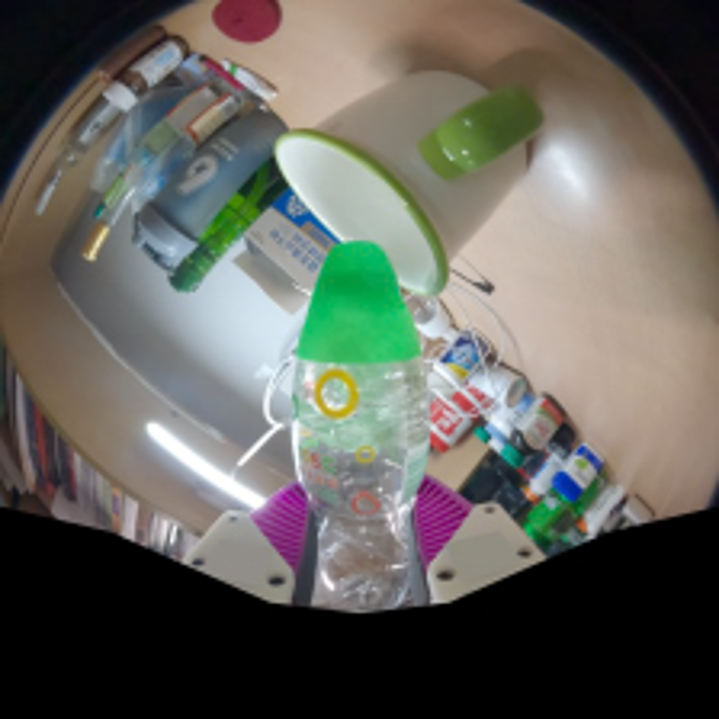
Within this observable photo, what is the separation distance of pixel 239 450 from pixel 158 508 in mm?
280

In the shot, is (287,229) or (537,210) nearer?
(537,210)

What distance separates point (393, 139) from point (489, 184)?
47mm

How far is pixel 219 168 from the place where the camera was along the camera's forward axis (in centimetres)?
22.4

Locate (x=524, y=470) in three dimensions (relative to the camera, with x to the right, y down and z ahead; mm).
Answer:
(315, 214, 437)

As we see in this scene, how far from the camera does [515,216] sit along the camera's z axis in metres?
0.148

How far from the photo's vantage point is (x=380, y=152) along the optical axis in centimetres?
6.8

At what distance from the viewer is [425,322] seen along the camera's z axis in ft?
1.414

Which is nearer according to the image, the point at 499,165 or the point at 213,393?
the point at 499,165

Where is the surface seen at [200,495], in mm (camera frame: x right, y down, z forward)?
(-228, 197, 317)

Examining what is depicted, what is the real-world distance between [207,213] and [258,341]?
0.354 meters

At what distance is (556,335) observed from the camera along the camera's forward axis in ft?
0.710

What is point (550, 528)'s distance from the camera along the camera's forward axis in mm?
321

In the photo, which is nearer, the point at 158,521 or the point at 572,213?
the point at 572,213

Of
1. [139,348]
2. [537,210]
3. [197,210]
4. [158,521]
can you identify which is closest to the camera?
[537,210]

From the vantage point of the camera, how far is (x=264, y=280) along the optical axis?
0.331 meters

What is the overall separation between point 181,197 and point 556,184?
32.9cm

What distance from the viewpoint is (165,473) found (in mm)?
294

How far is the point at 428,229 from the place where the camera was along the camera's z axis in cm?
7.7

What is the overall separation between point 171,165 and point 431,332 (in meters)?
0.458

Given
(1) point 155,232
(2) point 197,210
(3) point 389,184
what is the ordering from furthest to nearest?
(2) point 197,210, (1) point 155,232, (3) point 389,184

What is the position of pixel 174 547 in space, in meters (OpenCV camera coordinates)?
(-0.343, 0.351, 0.334)

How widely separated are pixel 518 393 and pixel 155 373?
0.737 metres
